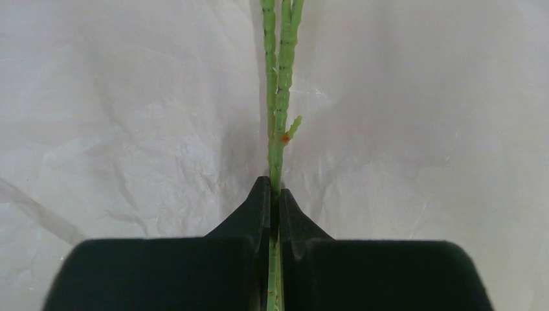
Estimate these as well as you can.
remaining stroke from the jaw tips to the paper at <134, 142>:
11mm
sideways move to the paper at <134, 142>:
Left by 71mm
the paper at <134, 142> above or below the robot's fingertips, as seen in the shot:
Above
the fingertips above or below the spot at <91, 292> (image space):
Above
